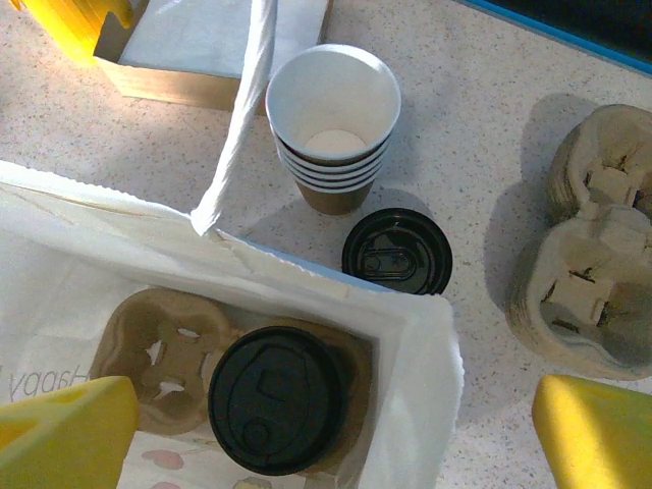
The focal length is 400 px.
is the spot at pixel [169, 78] nearer to camera compared to the spot at pixel [575, 242]
Answer: No.
Give me the direct distance from the spot at pixel [169, 78] to the spot at pixel [522, 49].
Answer: 37.8 centimetres.
Is the spot at pixel [609, 458] out past 5 centimetres from the camera?
Answer: Yes.
How far back from the lens is the spot at pixel [542, 460]?
Answer: 32.1 centimetres.
What's the length of the vector from the spot at pixel [575, 242] to the spot at pixel [542, 460]?
Answer: 17.9 centimetres.
